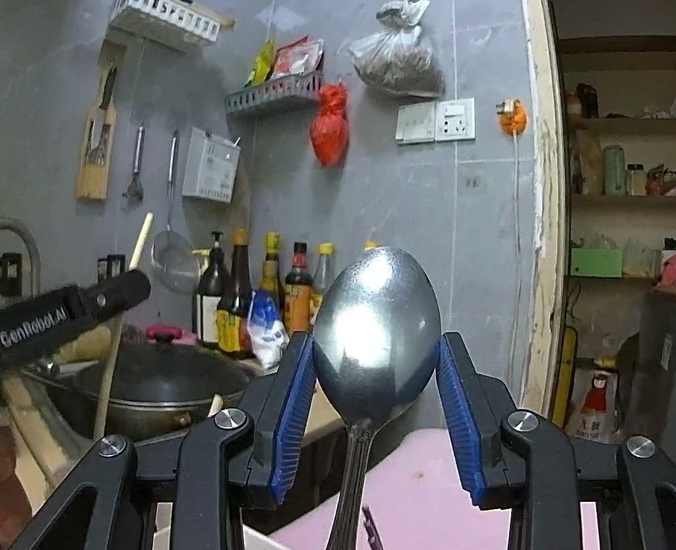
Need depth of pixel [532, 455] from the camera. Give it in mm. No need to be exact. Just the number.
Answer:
68
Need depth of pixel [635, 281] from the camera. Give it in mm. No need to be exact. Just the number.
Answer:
1559
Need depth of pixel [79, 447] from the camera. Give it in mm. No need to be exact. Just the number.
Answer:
372
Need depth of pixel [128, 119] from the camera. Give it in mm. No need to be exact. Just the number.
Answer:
773
